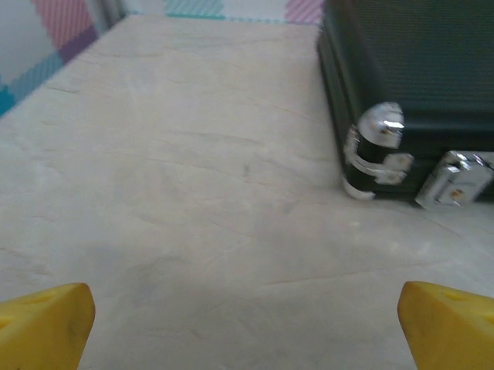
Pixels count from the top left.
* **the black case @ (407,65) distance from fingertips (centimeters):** 16.1
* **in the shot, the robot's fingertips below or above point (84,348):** above
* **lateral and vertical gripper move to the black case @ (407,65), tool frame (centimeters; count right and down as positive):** [9.4, -5.9]
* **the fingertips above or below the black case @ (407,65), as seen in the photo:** below
